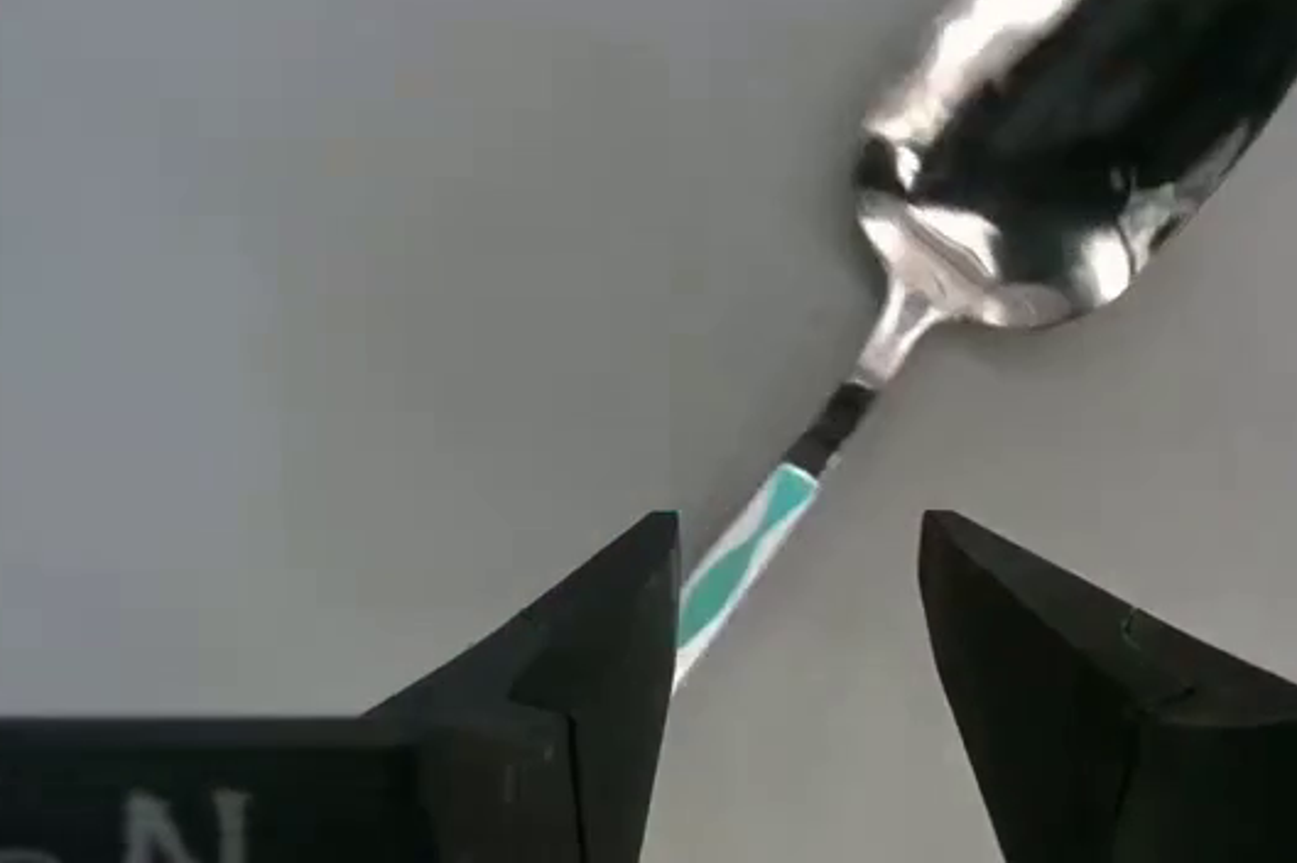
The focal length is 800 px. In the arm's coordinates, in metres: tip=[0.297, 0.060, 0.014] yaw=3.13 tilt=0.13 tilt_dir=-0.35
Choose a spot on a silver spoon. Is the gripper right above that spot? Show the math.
Silver spoon: at (1080, 128)
Spot straight below the gripper: (823, 498)
Gap right in the picture: about 0.030 m
Gap up in the picture: about 0.054 m
Picture right, in the arm's axes = (cos(yaw), sin(yaw)) = (cos(3.13), sin(3.13)) = (-1.000, 0.012)
Picture up, in the arm's axes = (-sin(yaw), cos(yaw)) = (-0.012, -1.000)
Move = gap right * picture right + gap up * picture up = 0.030 * (-1.000, 0.012) + 0.054 * (-0.012, -1.000) = (-0.031, -0.054) m
Target = tip + move = (0.297, 0.060) + (-0.031, -0.054) = (0.266, 0.006) m
Length of the move = sqrt((-0.031)^2 + (-0.054)^2) = 0.062 m
Lined up (within 0.02 m)? 0.062 >= 0.02, so no
